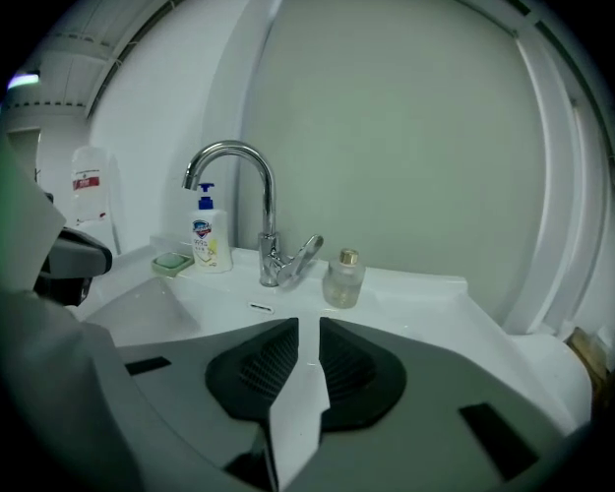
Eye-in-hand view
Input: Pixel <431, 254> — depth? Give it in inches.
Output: 16.3 in
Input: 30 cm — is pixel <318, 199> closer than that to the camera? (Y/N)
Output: N
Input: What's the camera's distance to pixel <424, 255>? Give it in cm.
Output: 42.0 cm
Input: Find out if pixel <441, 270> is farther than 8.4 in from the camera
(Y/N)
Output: Y
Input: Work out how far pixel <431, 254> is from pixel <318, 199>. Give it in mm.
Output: 421 mm
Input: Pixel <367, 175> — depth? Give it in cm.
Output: 39.0 cm
